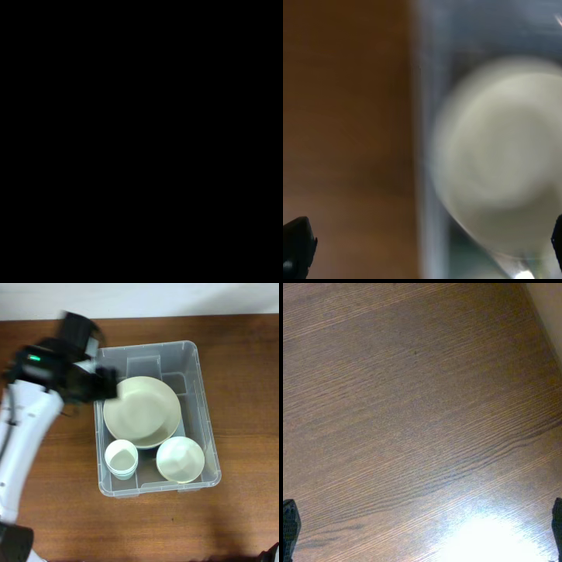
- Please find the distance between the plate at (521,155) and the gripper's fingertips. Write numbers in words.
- Two hundred forty-seven millimetres.
